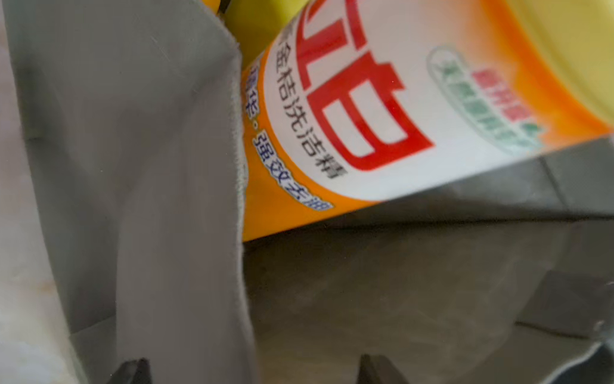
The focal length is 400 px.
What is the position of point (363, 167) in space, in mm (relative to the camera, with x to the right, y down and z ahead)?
(13, -6, 104)

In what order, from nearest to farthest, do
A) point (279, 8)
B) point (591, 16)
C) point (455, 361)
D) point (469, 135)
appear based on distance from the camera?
1. point (591, 16)
2. point (469, 135)
3. point (455, 361)
4. point (279, 8)

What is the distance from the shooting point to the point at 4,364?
0.870ft

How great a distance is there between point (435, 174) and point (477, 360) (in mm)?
103

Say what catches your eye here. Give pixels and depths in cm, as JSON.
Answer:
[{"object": "orange bottle", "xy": [387, 93], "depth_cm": 8.8}]

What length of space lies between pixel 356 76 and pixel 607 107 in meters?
0.044

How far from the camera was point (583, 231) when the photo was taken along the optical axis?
0.227 metres

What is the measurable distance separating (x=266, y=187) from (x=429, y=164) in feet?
0.164

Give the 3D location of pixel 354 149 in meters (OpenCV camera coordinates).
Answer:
(0.011, -0.010, 0.102)

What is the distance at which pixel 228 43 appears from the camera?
9.5 centimetres

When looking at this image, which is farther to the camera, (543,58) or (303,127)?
(303,127)

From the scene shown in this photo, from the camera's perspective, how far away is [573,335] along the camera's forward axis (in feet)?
0.580

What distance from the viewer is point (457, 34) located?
74 mm

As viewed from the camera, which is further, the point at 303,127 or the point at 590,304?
the point at 590,304

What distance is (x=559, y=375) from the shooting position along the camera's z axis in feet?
0.561

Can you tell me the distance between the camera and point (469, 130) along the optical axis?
0.085 metres

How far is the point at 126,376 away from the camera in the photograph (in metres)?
0.082

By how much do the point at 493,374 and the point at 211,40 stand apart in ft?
0.486
